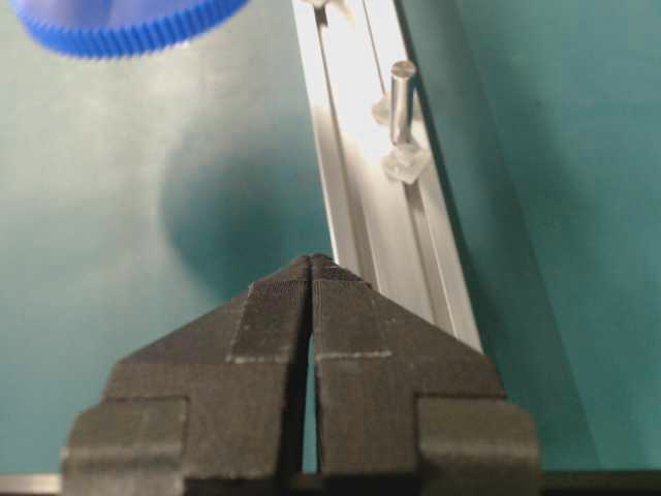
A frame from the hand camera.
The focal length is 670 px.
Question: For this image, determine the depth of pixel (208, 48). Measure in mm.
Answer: 426 millimeters

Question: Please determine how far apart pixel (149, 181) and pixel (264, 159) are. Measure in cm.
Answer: 6.8 centimeters

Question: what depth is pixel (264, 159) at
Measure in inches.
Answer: 15.1 inches

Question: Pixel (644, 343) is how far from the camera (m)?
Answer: 0.319 meters

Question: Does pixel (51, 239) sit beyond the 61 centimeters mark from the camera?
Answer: No

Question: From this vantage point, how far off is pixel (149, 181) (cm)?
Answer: 38.5 centimeters

